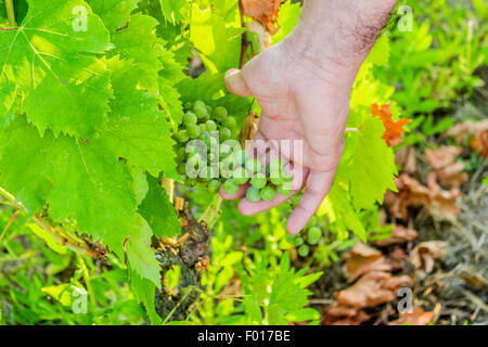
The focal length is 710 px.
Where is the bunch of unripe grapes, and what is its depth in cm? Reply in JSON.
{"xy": [225, 156], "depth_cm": 61.7}
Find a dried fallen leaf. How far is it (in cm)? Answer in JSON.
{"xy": [372, 290], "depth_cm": 85.0}
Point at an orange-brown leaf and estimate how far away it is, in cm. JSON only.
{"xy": [389, 124], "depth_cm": 68.5}
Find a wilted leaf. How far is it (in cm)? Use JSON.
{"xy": [413, 318], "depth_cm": 81.5}
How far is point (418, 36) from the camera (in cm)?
98.9
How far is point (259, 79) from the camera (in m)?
0.633
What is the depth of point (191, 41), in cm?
61.4
